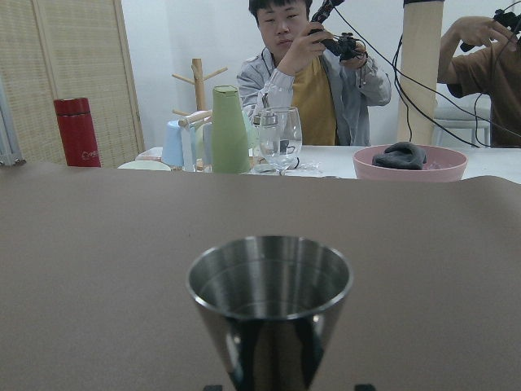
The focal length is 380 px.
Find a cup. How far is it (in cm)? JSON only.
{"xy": [269, 300], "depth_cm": 13.4}
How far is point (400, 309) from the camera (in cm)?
27.3
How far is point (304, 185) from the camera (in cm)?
55.0
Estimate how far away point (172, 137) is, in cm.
78.3
